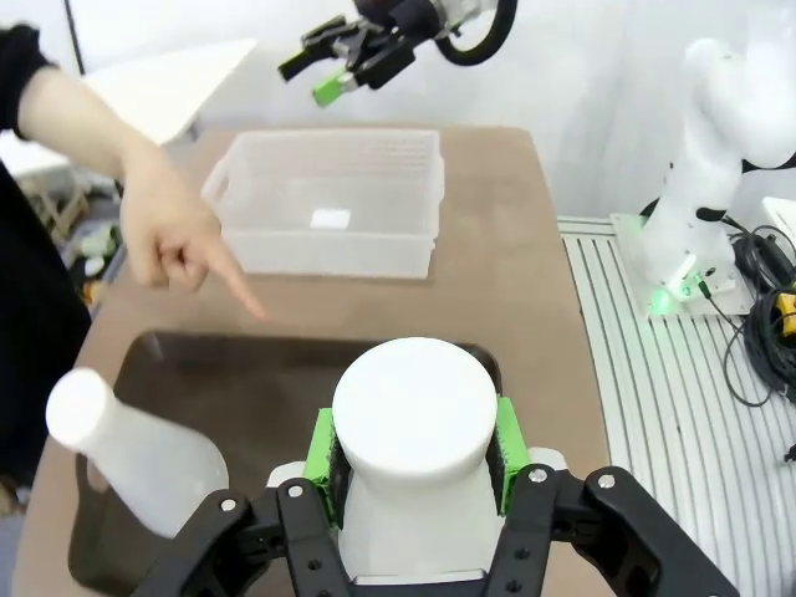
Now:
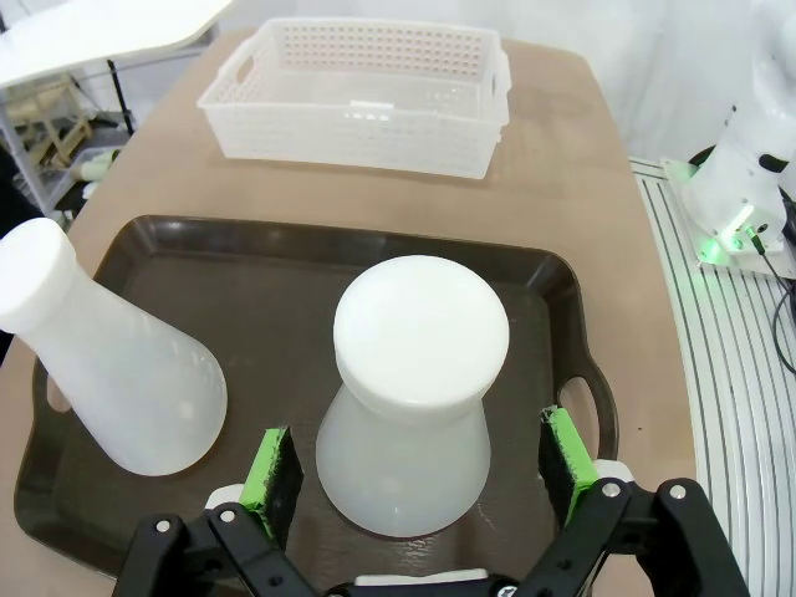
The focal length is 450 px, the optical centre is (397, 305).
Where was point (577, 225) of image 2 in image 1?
[507, 311]
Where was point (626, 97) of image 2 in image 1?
[591, 143]
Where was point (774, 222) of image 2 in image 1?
[721, 264]
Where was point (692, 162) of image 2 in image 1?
[643, 213]
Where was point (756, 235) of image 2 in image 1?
[703, 280]
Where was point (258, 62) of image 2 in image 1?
[232, 181]
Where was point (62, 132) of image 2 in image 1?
[60, 205]
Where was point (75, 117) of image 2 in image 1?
[71, 191]
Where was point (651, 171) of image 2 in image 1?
[601, 229]
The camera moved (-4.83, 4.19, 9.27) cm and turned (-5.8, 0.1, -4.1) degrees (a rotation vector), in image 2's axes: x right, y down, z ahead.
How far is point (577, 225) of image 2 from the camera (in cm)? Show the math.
In image 1: (507, 311)
Lens distortion: too large to triangulate
Estimated depth ~ 39.9 cm
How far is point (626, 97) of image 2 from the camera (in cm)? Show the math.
In image 1: (591, 143)
Lens distortion: too large to triangulate
Estimated depth ~ 134.0 cm
